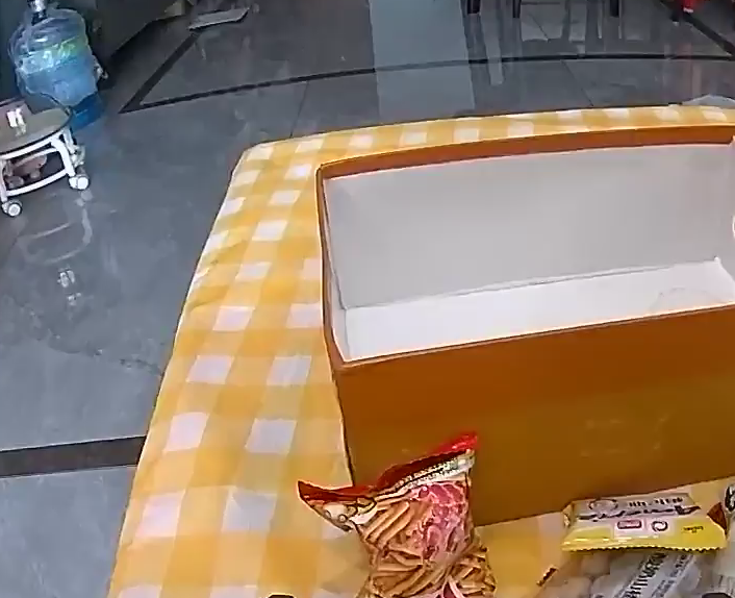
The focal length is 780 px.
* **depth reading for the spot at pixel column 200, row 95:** 2.4 m
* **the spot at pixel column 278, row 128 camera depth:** 2.0 m
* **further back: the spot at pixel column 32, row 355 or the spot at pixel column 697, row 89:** the spot at pixel column 697, row 89
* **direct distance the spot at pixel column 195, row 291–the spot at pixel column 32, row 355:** 0.9 m
